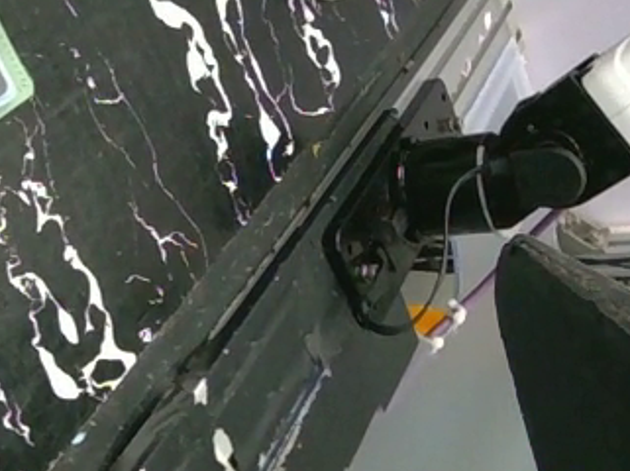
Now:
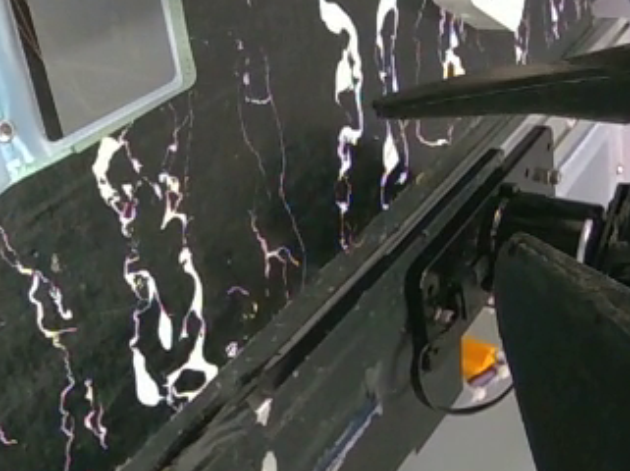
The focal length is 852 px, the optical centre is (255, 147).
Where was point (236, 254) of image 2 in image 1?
[125, 244]
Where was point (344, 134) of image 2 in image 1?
[212, 118]
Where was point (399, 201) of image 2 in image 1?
[292, 172]
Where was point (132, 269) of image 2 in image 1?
[16, 273]
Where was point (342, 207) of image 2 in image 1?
[230, 185]
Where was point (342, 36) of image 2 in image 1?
[184, 29]
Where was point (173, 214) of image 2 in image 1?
[47, 217]
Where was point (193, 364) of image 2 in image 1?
[107, 354]
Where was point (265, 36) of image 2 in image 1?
[101, 41]
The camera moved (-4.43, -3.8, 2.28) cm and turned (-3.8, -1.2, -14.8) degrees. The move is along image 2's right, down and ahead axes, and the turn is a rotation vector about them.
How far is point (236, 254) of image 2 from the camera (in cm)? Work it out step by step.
Match in image 1: (125, 244)
Lens distortion: small
Corrected for the turn = (125, 244) rotated by (3.8, 1.2, 14.8) degrees = (130, 154)
Disparity in x = 130 - 236 = -106 px
Pixels from centre = 130 - 255 = -125 px
Depth = (focal length * move right - pixels from centre * move ahead) / disparity = (852 * (-4.43) - (-125) * 2.28) / (-106) = (-3774.36 - (-285)) / (-106) = -3489.36 / (-106) = 32.9 cm
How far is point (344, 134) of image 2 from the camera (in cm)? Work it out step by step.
Match in image 1: (212, 118)
Lens distortion: small
Corrected for the turn = (212, 118) rotated by (3.8, 1.2, 14.8) degrees = (246, 54)
Disparity in x = 246 - 344 = -98 px
Pixels from centre = 246 - 255 = -9 px
Depth = (focal length * move right - pixels from centre * move ahead) / disparity = (852 * (-4.43) - (-9) * 2.28) / (-98) = (-3774.36 - (-20.52)) / (-98) = -3753.84 / (-98) = 38.3 cm
